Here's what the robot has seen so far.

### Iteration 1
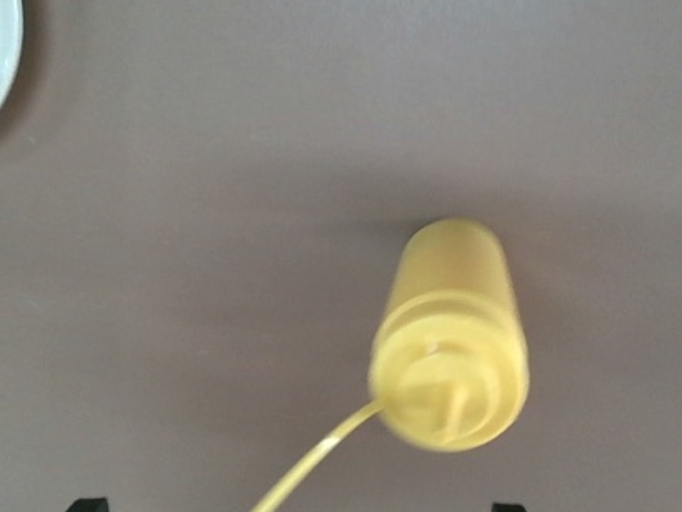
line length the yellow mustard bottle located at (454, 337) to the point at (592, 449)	0.241 m
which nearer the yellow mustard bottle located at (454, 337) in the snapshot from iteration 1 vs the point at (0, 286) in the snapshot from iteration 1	the yellow mustard bottle located at (454, 337) in the snapshot from iteration 1

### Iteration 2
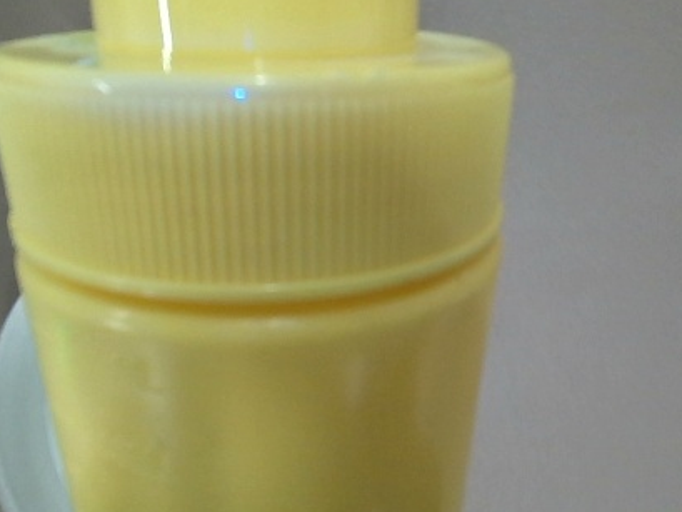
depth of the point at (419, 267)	0.077 m
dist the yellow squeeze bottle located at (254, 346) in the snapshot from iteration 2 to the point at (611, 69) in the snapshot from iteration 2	0.258 m
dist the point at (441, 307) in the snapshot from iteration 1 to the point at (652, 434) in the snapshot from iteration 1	0.252 m
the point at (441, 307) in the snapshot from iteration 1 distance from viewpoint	0.255 m
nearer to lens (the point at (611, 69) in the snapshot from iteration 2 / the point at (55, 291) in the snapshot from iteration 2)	the point at (55, 291) in the snapshot from iteration 2
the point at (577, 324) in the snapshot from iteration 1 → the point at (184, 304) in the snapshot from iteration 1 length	0.262 m
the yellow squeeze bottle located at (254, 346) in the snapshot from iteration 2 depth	0.069 m
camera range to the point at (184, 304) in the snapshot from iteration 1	0.447 m
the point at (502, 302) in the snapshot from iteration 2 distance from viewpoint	0.288 m
